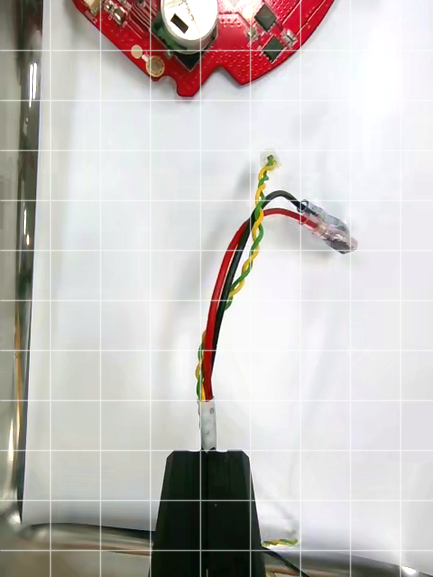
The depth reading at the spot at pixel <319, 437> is 16cm.
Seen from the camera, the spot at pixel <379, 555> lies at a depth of 18cm.
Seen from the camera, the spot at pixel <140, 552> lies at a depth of 17cm.
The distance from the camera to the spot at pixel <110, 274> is 14cm.
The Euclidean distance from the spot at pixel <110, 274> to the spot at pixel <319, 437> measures 12cm.
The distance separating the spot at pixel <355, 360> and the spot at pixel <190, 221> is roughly 9cm.
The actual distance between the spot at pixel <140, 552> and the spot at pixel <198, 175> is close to 18cm.
